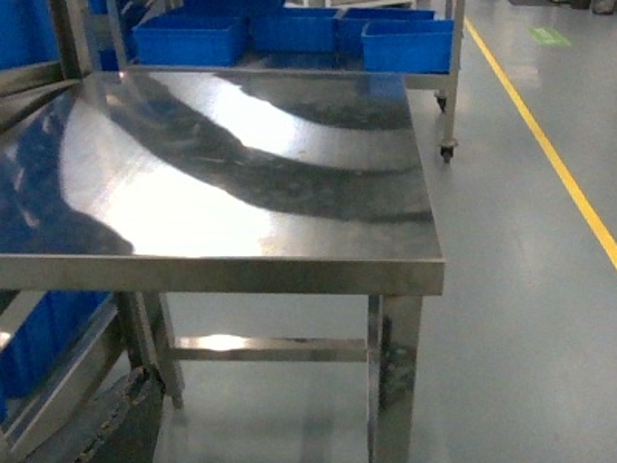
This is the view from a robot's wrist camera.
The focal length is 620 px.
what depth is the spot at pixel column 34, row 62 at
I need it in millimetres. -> It's about 1113 millimetres away.
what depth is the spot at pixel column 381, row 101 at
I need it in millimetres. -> It's about 970 millimetres away.
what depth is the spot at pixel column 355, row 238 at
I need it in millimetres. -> It's about 578 millimetres away.
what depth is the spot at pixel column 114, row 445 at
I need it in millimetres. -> It's about 82 millimetres away.
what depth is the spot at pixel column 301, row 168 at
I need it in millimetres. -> It's about 731 millimetres away.
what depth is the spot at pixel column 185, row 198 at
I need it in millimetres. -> It's about 669 millimetres away.
